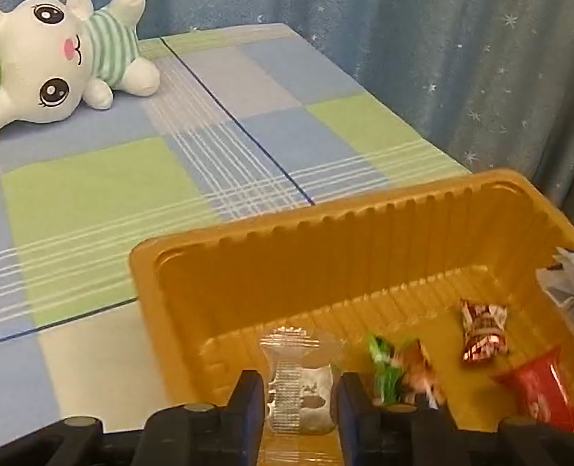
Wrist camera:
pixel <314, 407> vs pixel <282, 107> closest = pixel <314, 407>
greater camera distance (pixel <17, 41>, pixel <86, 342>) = pixel <17, 41>
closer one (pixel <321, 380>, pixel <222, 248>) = pixel <321, 380>
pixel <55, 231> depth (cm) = 38.1
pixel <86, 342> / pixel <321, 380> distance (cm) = 21.5
